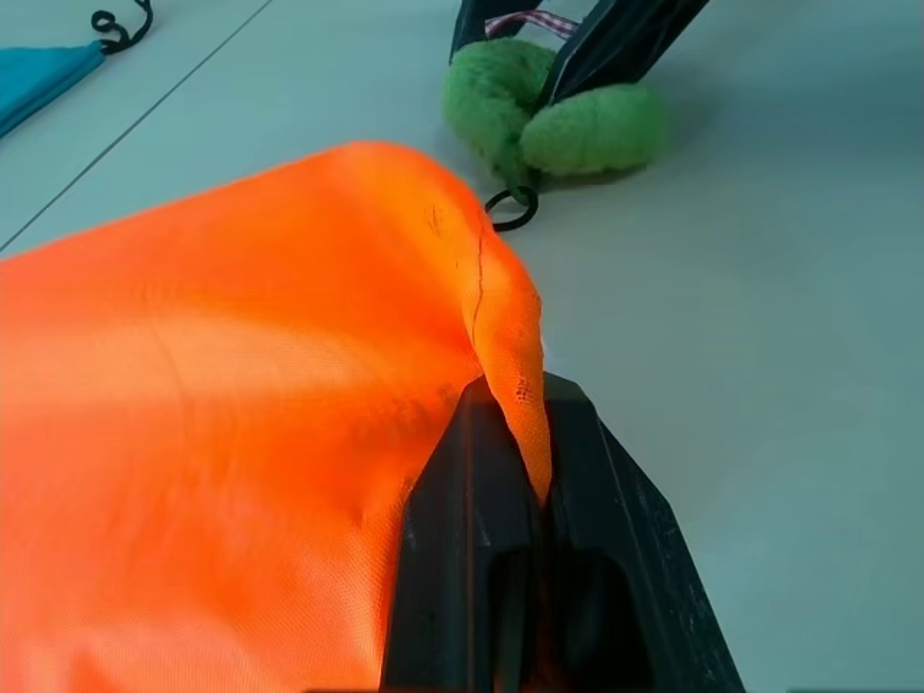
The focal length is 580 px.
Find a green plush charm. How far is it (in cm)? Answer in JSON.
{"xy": [608, 129], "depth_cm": 17.9}
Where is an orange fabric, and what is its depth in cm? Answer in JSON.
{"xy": [238, 361], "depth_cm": 11.7}
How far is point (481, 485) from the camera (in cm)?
6.5
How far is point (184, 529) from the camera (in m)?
0.094
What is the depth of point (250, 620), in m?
0.081
